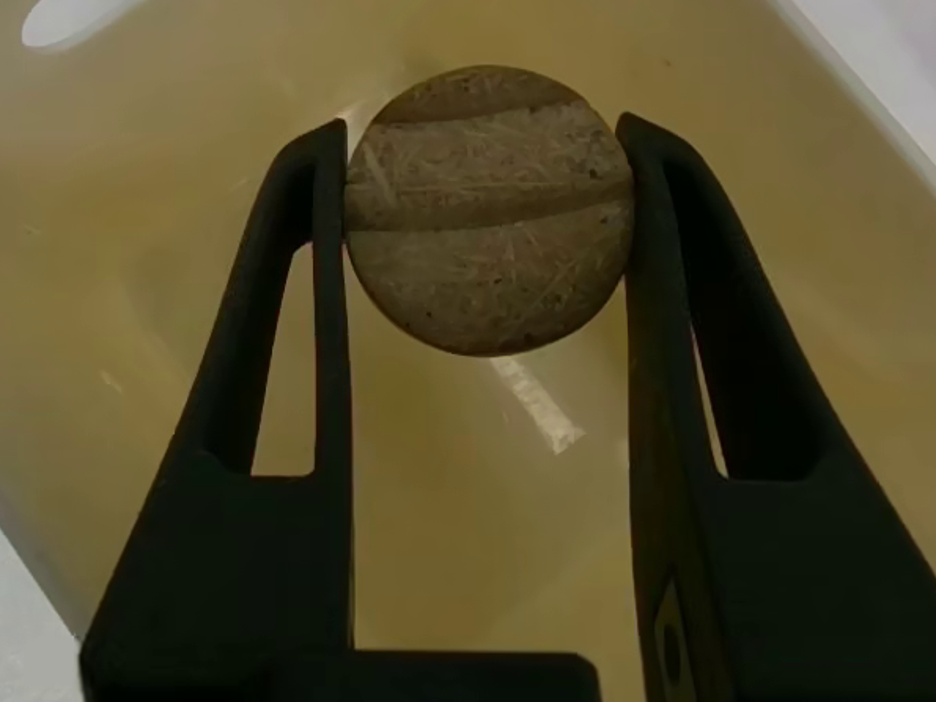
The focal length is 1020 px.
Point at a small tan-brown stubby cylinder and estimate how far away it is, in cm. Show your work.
Position in the image: (491, 181)
Endpoints: (488, 66), (488, 354)
Span in pixels = 354 - 66 = 288 px
Actual span ≈ 3.1 cm
Depth = focal length · actual span / span in pixels = 1020 · 3.1 / 288 = 11.0 cm
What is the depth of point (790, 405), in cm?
8.5
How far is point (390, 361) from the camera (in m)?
0.212
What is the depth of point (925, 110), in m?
0.228
